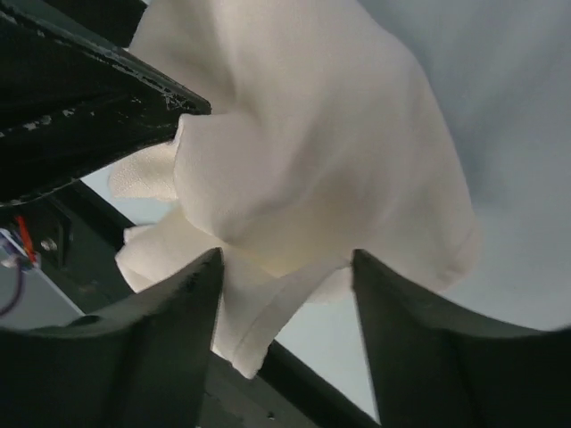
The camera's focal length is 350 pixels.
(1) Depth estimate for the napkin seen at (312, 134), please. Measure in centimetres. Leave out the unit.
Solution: 13.7
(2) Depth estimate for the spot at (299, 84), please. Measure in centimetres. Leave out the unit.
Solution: 13.4
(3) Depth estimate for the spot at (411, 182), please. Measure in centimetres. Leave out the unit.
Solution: 14.4
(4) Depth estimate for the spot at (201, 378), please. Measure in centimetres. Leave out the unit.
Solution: 11.6
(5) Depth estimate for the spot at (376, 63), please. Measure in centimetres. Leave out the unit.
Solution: 13.1
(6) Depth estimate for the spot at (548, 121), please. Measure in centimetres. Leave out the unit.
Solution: 13.5
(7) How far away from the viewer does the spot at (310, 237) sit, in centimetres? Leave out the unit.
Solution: 14.8
